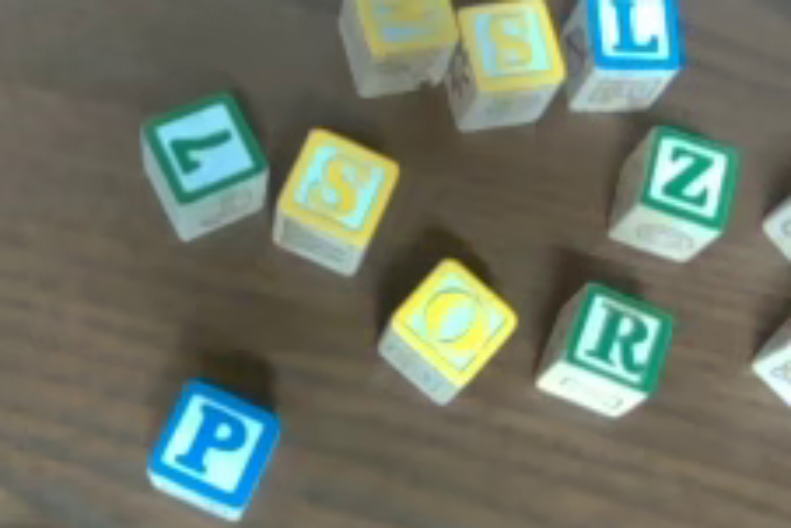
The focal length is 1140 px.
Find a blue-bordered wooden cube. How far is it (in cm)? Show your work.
Location: (218, 438)
Edges: (191, 501), (238, 399)
Apparent size = √((238 - 191)² + (501 - 399)²) = 112 px
Real size ≈ 3.2 cm
Depth = focal length × real size / apparent size = 1140 × 3.2 / 112 = 32.6 cm
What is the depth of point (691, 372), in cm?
38.5
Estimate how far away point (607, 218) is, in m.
0.392
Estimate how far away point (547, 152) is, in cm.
39.4
